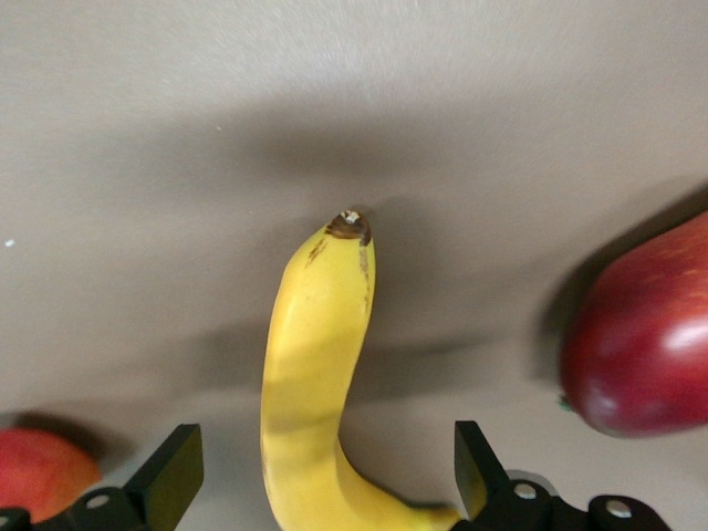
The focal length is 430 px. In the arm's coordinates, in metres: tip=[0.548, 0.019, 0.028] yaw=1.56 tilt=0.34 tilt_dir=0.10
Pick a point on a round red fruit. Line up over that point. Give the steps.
Round red fruit: at (648, 347)
Spot straight below the gripper: (330, 427)
Error right in the picture: about 0.108 m
Error up in the picture: about 0.040 m
Picture right, in the arm's axes = (cos(yaw), sin(yaw)) = (cos(1.56), sin(1.56)) = (0.011, 1.000)
Picture up, in the arm's axes = (-sin(yaw), cos(yaw)) = (-1.000, 0.011)
Move = error right * picture right + error up * picture up = 0.108 * (0.011, 1.000) + 0.040 * (-1.000, 0.011) = (-0.039, 0.108) m
Goal = tip + move = (0.548, 0.019) + (-0.039, 0.108) = (0.509, 0.127) m
Distance to move = sqrt((-0.039)^2 + 0.108^2) = 0.115 m
Already lined up (within 0.02 m)? 0.115 >= 0.02, so no
